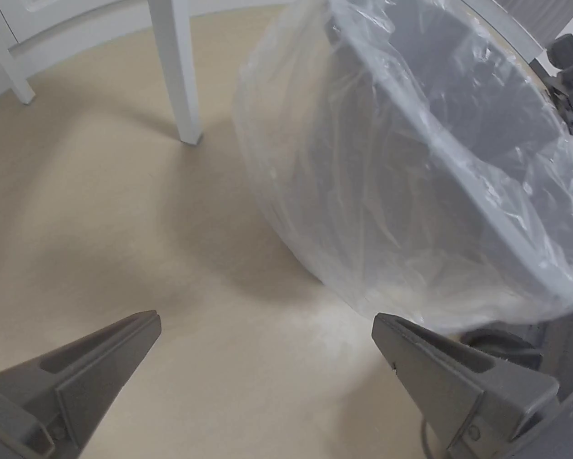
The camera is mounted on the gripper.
The camera is separated from pixel (106, 336) by 63 mm.
From where the picture was taken, pixel (93, 81) is about 290 mm away.
The distance between the lens and pixel (92, 273) is 227 mm.
Pixel (149, 371) sits 218 mm from the camera.
Relative to the camera, pixel (243, 345) sits at a depth of 250 mm.
When pixel (154, 151) and pixel (124, 369) are compared by distance to the camera, the closer is pixel (124, 369).
Pixel (243, 345) and pixel (92, 273) are 197 mm apart.
